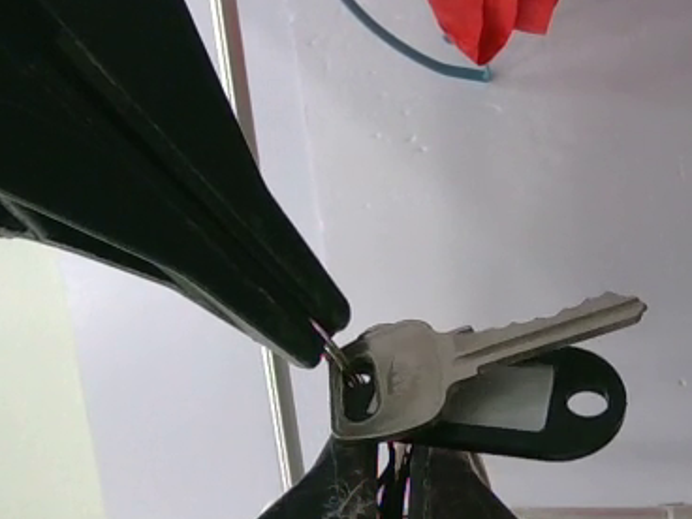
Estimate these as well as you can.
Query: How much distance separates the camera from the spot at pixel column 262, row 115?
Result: Approximately 81.1 cm.
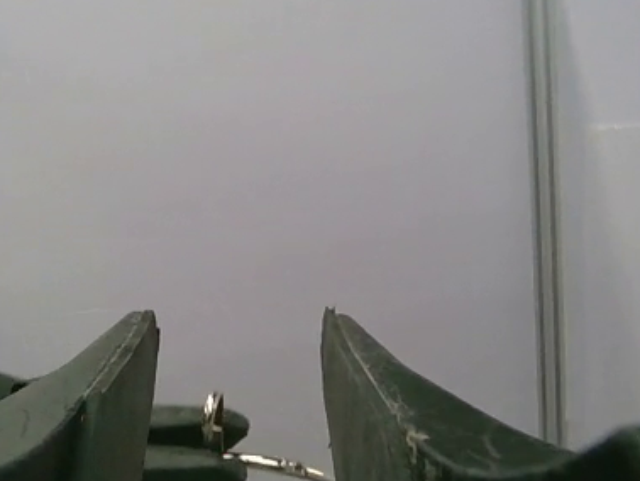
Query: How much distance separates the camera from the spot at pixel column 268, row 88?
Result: Approximately 81.7 cm.
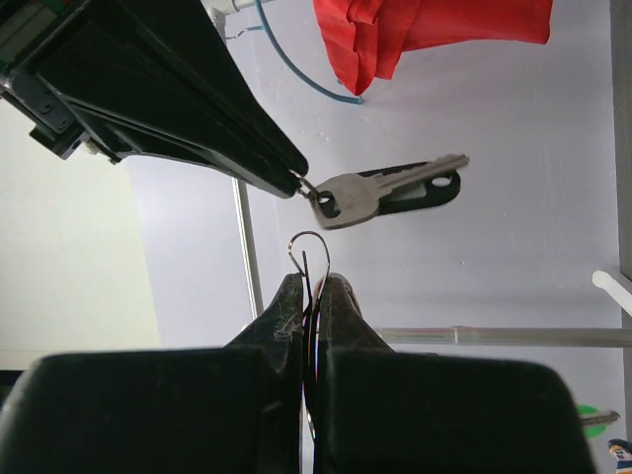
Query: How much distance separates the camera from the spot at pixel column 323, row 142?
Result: Approximately 73.7 cm.
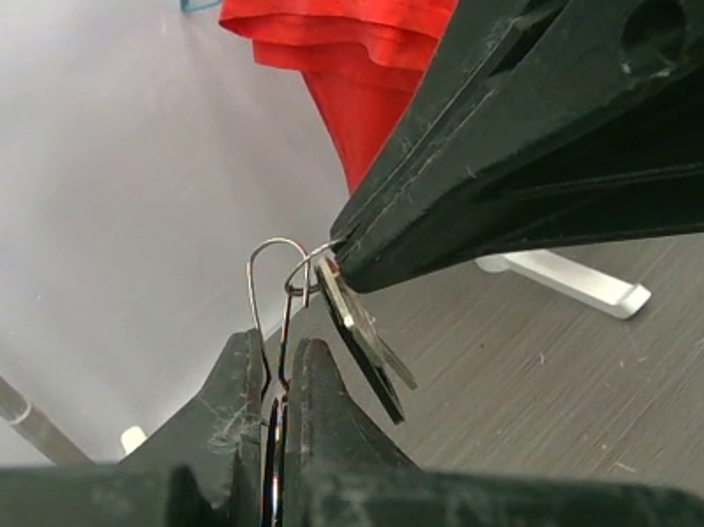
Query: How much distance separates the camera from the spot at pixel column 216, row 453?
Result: Approximately 8.3 cm.
